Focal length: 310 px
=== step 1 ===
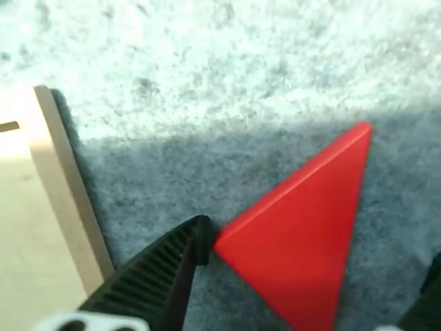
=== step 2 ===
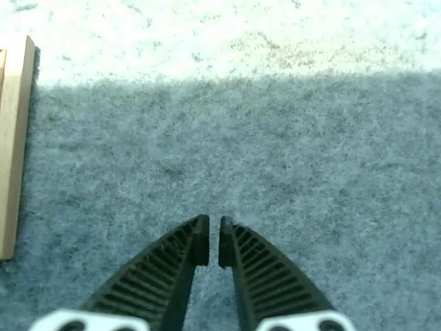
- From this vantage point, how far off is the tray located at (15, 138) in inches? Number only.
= 6.0
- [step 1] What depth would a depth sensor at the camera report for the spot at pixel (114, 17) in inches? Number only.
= 3.9
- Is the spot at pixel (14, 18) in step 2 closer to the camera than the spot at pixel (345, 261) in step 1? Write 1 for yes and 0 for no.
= 0
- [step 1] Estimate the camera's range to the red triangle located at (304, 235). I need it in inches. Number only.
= 4.3
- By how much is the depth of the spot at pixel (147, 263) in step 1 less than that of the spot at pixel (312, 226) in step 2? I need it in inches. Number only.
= 2.2
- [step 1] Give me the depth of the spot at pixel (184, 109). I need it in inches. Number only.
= 4.2
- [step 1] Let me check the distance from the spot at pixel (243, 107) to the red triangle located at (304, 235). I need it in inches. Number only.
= 1.9
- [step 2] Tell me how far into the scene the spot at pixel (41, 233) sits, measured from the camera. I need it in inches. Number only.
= 5.9
